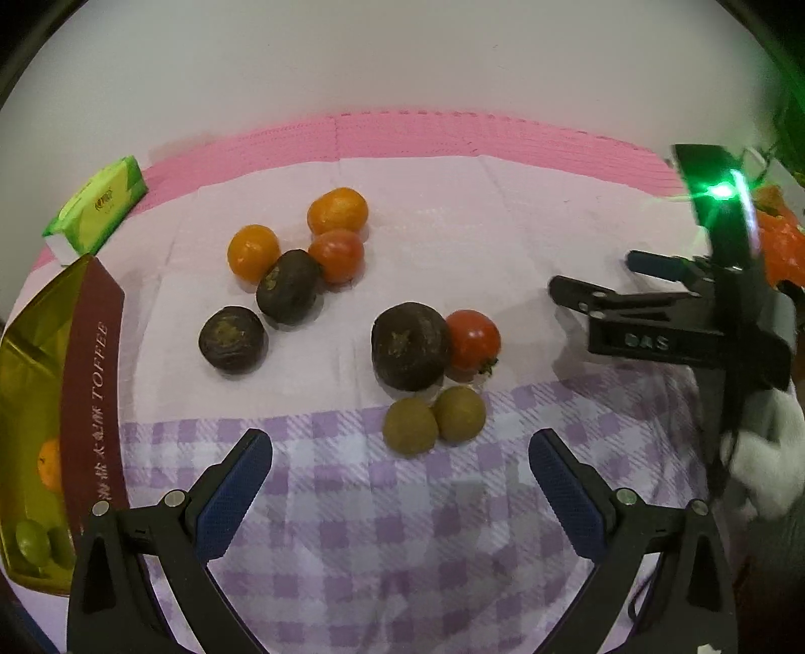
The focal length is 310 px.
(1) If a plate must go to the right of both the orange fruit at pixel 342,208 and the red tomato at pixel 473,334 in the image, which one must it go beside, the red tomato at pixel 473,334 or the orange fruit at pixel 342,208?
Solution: the red tomato
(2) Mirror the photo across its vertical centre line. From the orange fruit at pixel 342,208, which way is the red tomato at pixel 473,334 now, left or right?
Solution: left
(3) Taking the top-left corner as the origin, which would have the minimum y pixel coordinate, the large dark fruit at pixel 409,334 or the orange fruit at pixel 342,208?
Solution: the orange fruit
